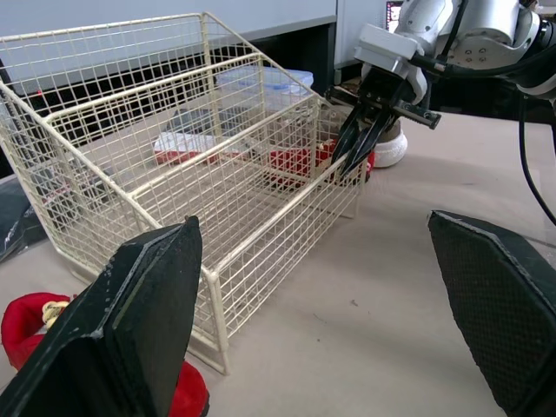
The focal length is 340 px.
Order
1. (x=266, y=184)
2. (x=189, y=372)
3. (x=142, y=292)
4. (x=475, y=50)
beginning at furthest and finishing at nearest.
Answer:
1. (x=266, y=184)
2. (x=475, y=50)
3. (x=189, y=372)
4. (x=142, y=292)

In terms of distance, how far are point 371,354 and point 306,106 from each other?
255 millimetres

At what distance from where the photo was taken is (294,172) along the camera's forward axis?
0.46 m

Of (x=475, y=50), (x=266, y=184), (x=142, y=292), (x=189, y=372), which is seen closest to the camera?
(x=142, y=292)

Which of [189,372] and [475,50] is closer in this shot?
[189,372]

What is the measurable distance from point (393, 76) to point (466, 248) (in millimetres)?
266

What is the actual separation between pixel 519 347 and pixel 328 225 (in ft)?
1.11

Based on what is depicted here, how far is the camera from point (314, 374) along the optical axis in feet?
0.82

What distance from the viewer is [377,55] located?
28.4 cm

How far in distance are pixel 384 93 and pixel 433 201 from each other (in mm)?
196

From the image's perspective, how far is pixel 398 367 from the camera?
0.833 ft

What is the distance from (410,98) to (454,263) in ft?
0.90

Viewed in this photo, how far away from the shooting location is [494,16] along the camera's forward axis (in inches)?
11.47

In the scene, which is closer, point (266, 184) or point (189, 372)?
point (189, 372)

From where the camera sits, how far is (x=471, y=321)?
3.10 inches

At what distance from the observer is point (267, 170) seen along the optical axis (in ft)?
1.58

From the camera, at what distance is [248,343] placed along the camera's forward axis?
275 millimetres

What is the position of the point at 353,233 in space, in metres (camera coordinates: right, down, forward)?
(0.081, 0.034, 0.394)

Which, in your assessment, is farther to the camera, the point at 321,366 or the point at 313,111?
the point at 313,111

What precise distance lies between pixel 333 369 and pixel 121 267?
0.755 feet

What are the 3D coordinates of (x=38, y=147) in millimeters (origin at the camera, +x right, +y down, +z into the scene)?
(-198, -45, 272)

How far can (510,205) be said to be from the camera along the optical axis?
433mm

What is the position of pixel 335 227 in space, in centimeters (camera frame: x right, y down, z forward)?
(6.3, 2.8, 40.4)
